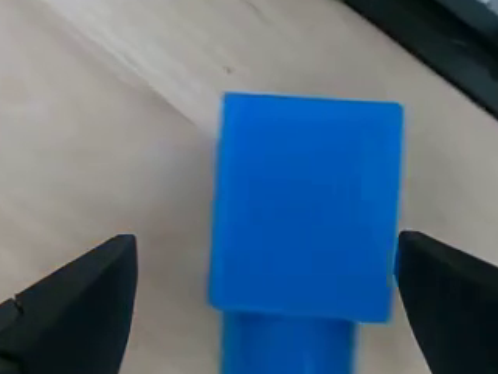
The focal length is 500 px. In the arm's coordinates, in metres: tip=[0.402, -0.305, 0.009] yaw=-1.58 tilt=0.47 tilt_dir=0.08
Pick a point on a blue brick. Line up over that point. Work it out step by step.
Blue brick: at (306, 227)
Going straight down, the gripper lands at: (263, 249)
Error right in the image ≈ 0.007 m
Error up in the image ≈ 0.005 m
Image right, in the arm's axes = (cos(yaw), sin(yaw)) = (cos(-1.58), sin(-1.58)) = (-0.009, -1.000)
Image up, in the arm's axes = (-sin(yaw), cos(yaw)) = (1.000, -0.009)
Move = error right × image right + error up × image up = 0.007 × (-0.009, -1.000) + 0.005 × (1.000, -0.009) = (0.005, -0.007) m
Goal = tip + move = (0.402, -0.305) + (0.005, -0.007) = (0.407, -0.312) m
Length of the move = √(0.005² + (-0.007)²) = 0.009 m
Lined up before the move (within 0.02 m)? 0.009 < 0.02, so yes
